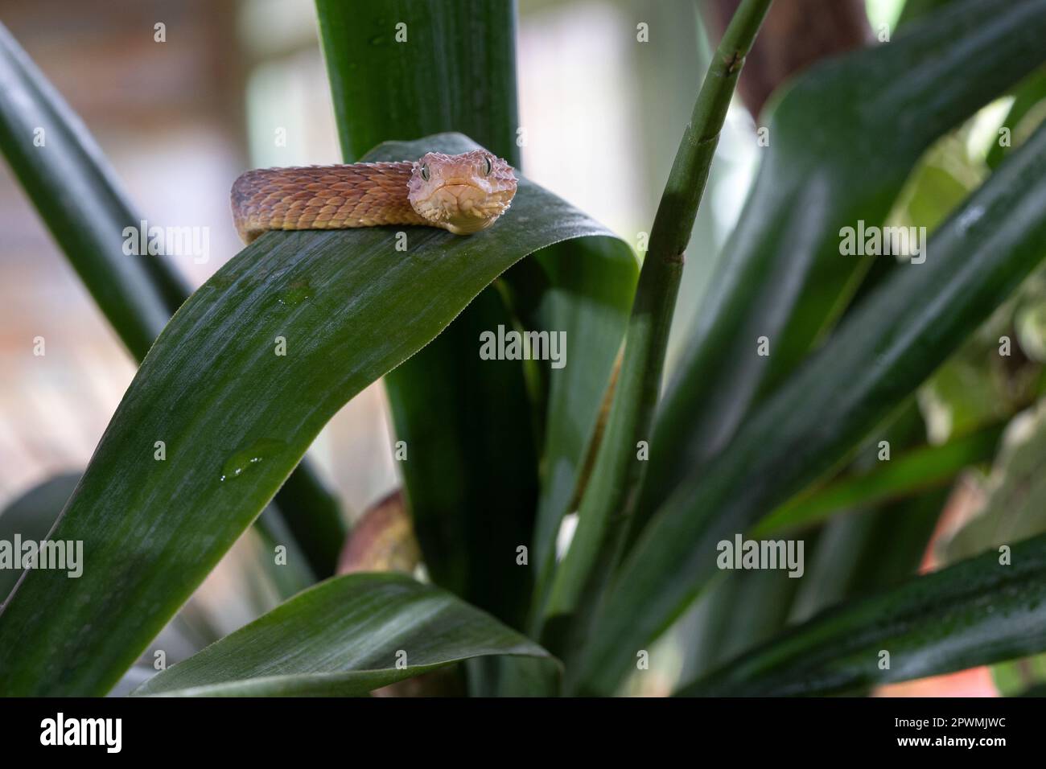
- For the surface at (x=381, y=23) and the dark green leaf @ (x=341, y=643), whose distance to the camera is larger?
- The surface at (x=381, y=23) is deeper.
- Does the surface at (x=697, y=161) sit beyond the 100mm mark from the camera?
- yep
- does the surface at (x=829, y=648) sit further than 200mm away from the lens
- yep
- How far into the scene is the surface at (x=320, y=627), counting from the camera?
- Somewhere near 269mm.
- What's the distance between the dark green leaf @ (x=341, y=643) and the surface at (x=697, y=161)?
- Roughly 130mm in a straight line.
